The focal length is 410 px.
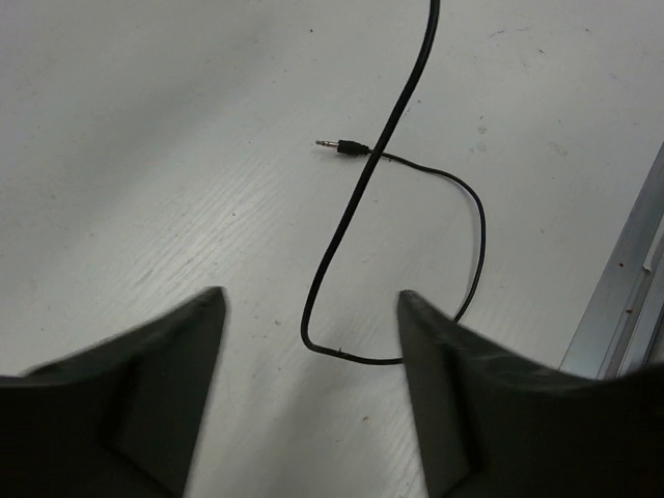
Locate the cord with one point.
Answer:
[358, 187]

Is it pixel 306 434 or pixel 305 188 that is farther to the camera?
pixel 305 188

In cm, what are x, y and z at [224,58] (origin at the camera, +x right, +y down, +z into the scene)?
(-7.4, -14.4, 30.0)

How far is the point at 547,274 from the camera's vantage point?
23.5cm

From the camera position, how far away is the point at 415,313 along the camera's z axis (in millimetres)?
117

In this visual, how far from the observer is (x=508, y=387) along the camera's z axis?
6.0 cm

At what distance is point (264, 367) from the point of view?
207mm

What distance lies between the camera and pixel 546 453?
2.09 inches

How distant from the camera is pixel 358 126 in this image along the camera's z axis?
27.6 cm

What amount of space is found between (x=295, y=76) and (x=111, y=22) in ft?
0.505

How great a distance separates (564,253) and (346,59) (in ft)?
0.664

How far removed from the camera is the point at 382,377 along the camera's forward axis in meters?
0.207

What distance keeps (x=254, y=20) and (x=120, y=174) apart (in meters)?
0.166

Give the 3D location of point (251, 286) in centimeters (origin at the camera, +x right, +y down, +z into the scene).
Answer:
(-4.0, 1.9, 22.6)

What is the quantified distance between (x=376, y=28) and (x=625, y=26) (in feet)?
0.672

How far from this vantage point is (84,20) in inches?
12.32

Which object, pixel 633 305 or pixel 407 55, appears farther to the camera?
pixel 407 55

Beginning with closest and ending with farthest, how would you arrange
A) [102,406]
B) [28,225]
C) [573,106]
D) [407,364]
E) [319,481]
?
[102,406]
[407,364]
[319,481]
[28,225]
[573,106]
